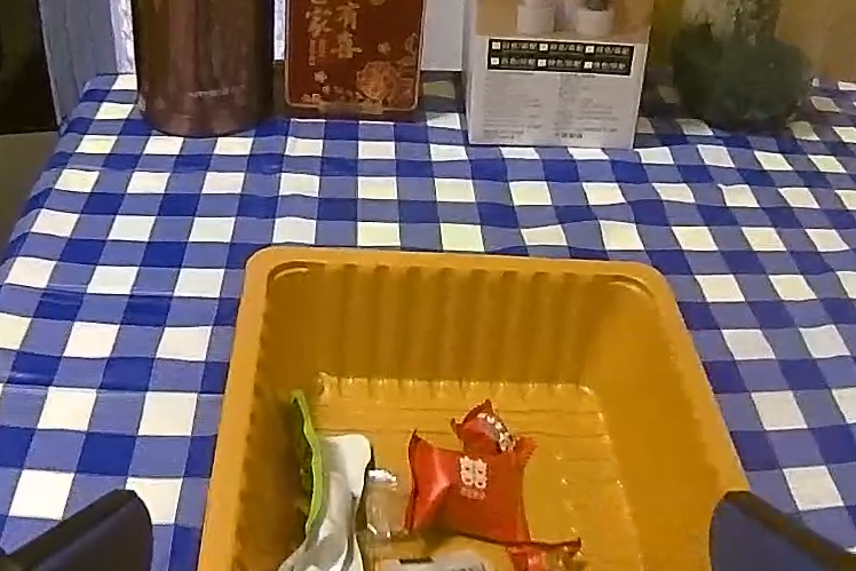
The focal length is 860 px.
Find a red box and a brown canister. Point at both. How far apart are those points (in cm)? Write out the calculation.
Red box: pixel (359, 20), depth ≈ 63.2 cm
Brown canister: pixel (201, 1), depth ≈ 59.4 cm
Gap in the image plane ≈ 11.6 cm
Depth gap = 63.2 − 59.4 = 3.8 cm
Straight-line distance = √(gap in the image plane² + depth gap²) = √(11.6² + 3.8²) = 12.2 cm
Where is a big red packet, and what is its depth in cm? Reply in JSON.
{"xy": [467, 482], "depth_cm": 36.8}
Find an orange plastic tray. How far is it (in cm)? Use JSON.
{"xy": [456, 299], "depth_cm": 44.4}
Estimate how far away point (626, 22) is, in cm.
60.8
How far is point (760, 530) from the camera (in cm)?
11.9
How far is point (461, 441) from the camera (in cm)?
41.2
